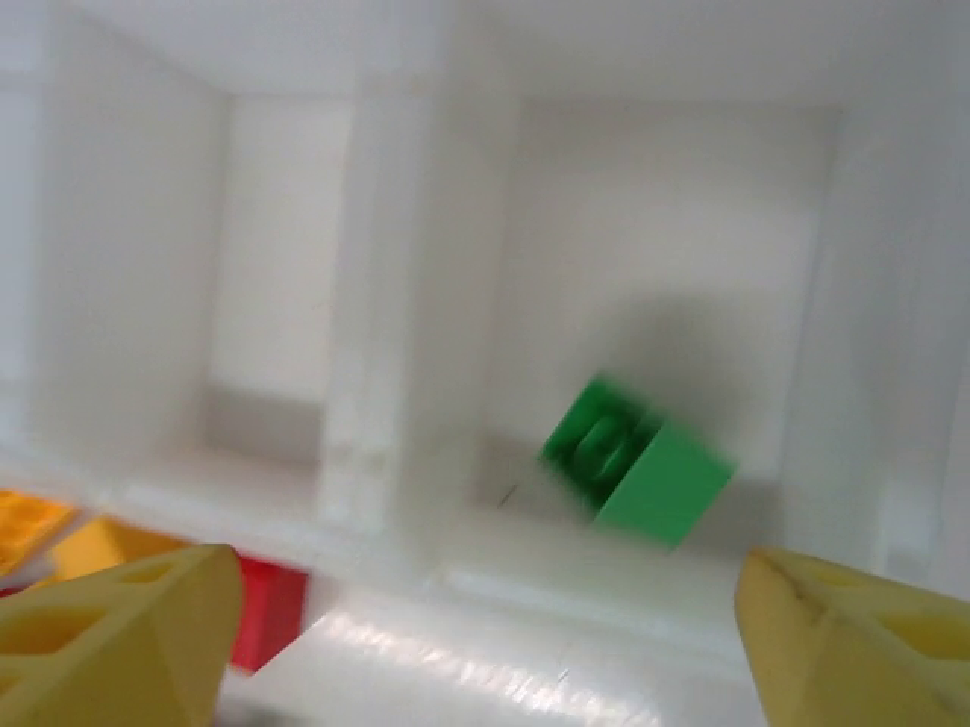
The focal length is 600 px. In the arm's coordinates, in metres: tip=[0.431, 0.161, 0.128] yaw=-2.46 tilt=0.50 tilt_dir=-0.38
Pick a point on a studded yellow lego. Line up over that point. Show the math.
Studded yellow lego: at (32, 521)
Going straight down, the gripper lands at: (564, 469)
Offset right in the image ≈ -0.243 m
Offset up in the image ≈ -0.044 m
Image right, in the arm's axes = (cos(yaw), sin(yaw)) = (cos(-2.46), sin(-2.46)) = (-0.777, -0.630)
Image up, in the arm's axes = (-sin(yaw), cos(yaw)) = (0.630, -0.777)
Move = offset right × image right + offset up × image up = -0.243 × (-0.777, -0.630) + (-0.044) × (0.630, -0.777) = (0.161, 0.187) m
New position = tip + move = (0.431, 0.161) + (0.161, 0.187) = (0.592, 0.348) m
Distance to move = √(0.161² + 0.187²) = 0.247 m
Lined up already (within 0.02 m)? 0.247 ≥ 0.02, so no
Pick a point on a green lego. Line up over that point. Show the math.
Green lego: at (647, 480)
Going straight down, the gripper lands at: (564, 469)
Offset right in the image ≈ 0.024 m
Offset up in the image ≈ -0.002 m
Image right, in the arm's axes = (cos(yaw), sin(yaw)) = (cos(-2.46), sin(-2.46)) = (-0.777, -0.630)
Image up, in the arm's axes = (-sin(yaw), cos(yaw)) = (0.630, -0.777)
Move = offset right × image right + offset up × image up = 0.024 × (-0.777, -0.630) + (-0.002) × (0.630, -0.777) = (-0.020, -0.014) m
New position = tip + move = (0.431, 0.161) + (-0.020, -0.014) = (0.411, 0.147) m
Distance to move = √((-0.020)² + (-0.014)²) = 0.024 m
Lined up already (within 0.02 m)? 0.024 ≥ 0.02, so no
